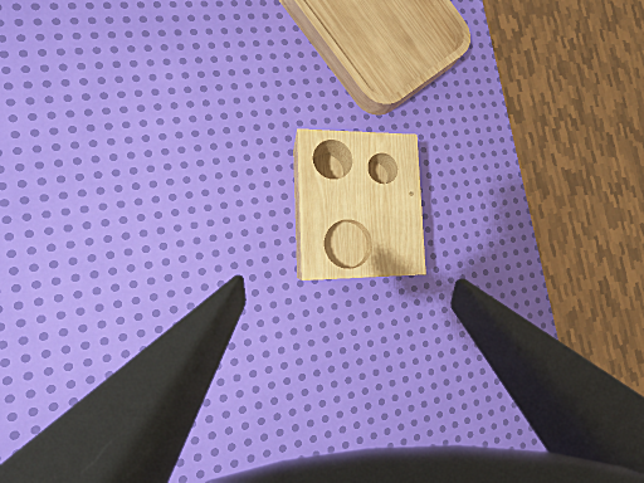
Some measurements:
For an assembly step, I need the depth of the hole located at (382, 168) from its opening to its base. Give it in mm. 25
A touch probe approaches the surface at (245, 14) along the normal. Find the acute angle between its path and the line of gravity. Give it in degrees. 0
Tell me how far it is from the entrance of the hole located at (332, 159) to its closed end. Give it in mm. 36
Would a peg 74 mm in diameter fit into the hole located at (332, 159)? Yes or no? No.
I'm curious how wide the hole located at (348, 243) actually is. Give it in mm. 46
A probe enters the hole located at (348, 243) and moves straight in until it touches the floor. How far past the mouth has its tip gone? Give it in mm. 15
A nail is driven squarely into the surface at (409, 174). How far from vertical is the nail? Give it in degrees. 0
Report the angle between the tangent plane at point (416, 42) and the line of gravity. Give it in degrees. 90
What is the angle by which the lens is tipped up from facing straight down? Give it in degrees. 11
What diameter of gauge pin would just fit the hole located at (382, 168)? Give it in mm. 31
